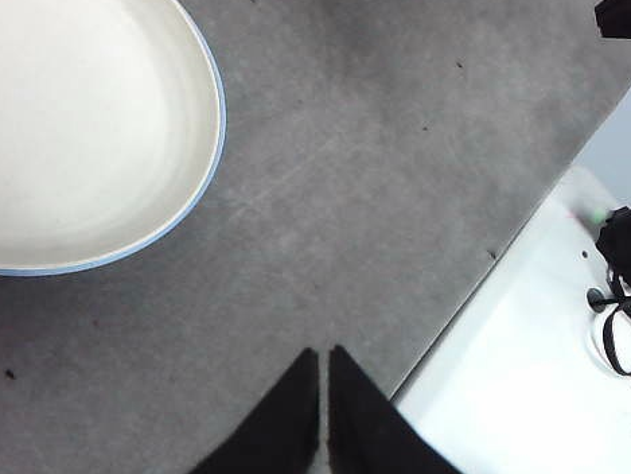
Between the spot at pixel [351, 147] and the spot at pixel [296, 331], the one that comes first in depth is the spot at pixel [296, 331].
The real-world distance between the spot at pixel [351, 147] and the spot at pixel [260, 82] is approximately 7.6 cm.
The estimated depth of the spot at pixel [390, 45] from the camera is 46.7 cm.
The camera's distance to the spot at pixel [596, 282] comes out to 49.5 cm.
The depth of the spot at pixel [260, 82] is 39.7 cm.
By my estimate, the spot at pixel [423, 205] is 43.3 cm from the camera.
